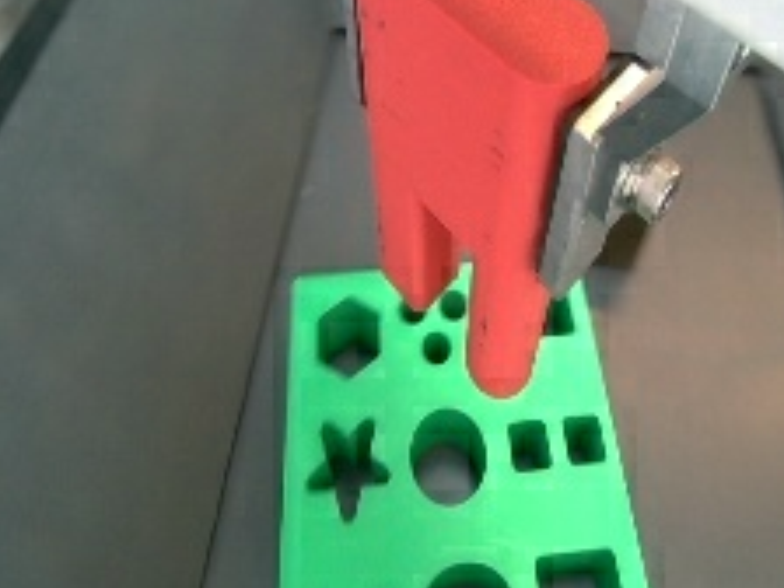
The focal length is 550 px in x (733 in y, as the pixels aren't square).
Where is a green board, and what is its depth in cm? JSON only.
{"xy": [446, 540], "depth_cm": 35.2}
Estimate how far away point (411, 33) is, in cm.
13.0
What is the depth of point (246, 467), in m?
0.421
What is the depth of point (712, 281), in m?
0.501
